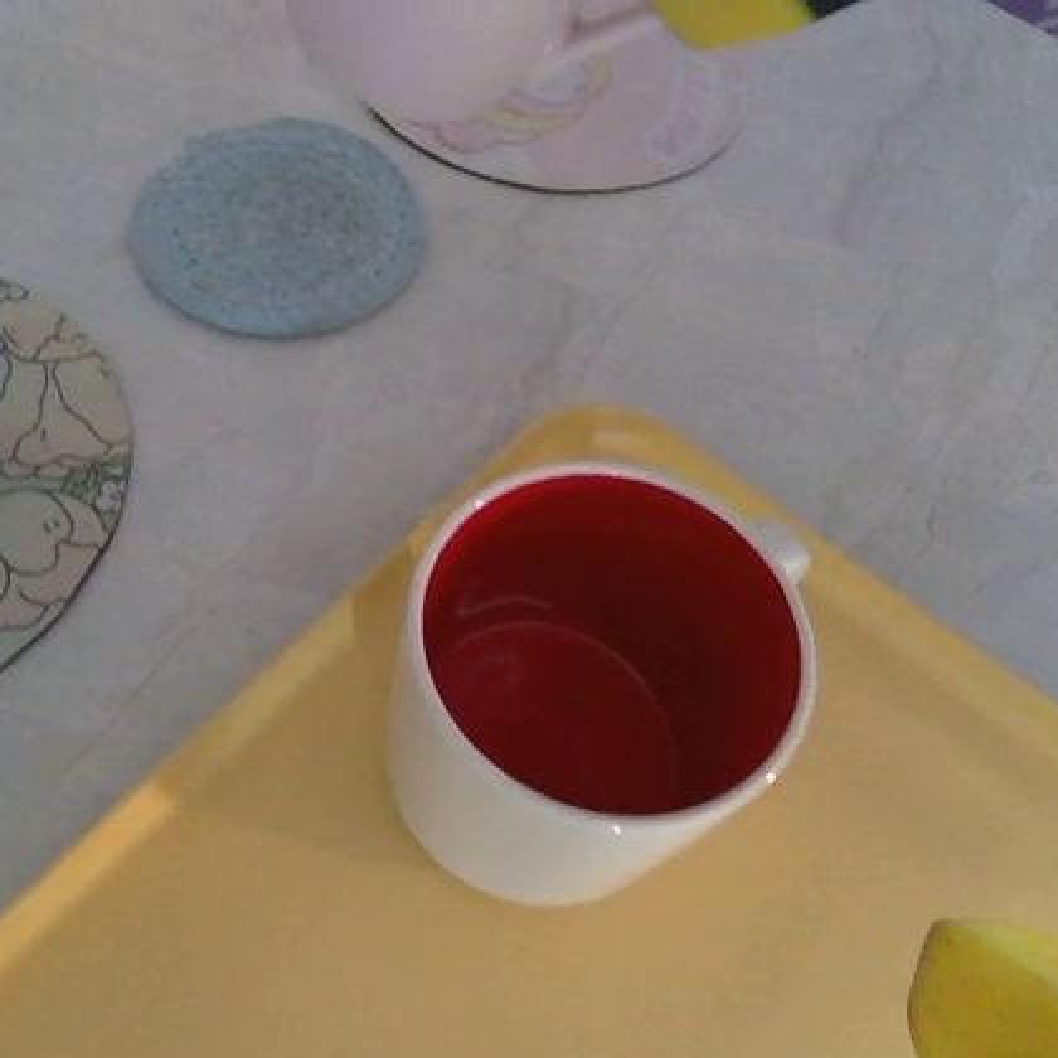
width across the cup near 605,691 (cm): 8.3
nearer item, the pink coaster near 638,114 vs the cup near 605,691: cup
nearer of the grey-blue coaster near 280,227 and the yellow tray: yellow tray
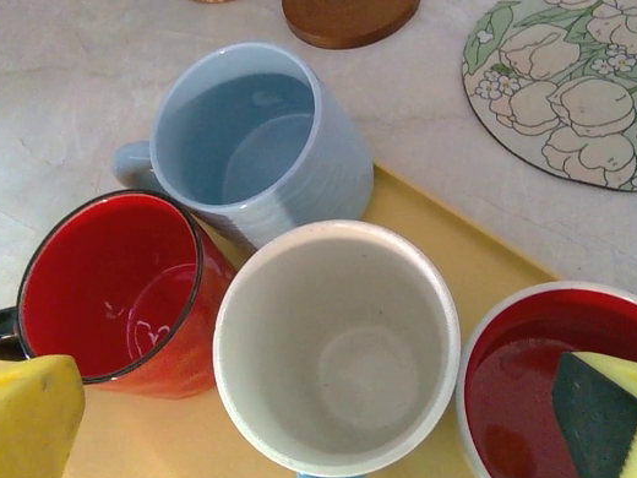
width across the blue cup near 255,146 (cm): 12.1
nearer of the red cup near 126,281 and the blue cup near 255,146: red cup
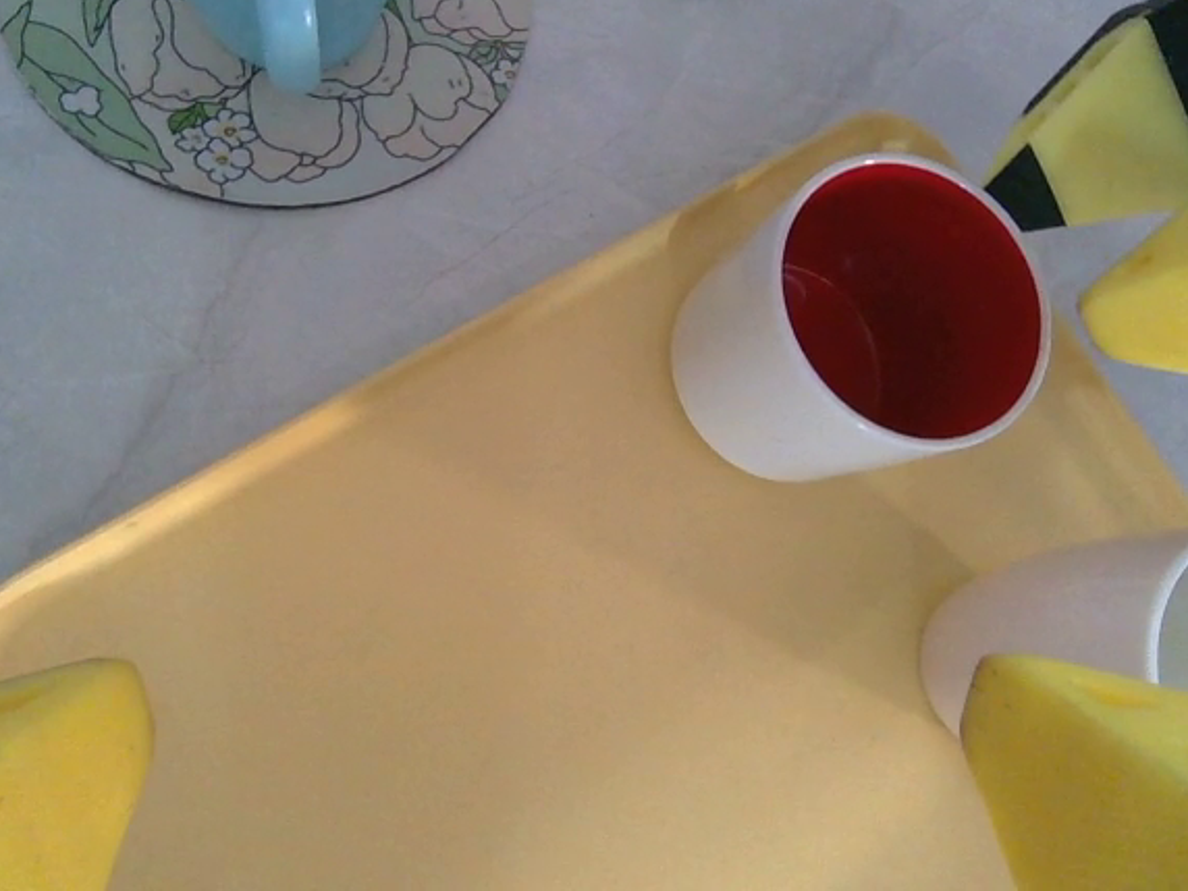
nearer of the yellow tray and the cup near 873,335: yellow tray
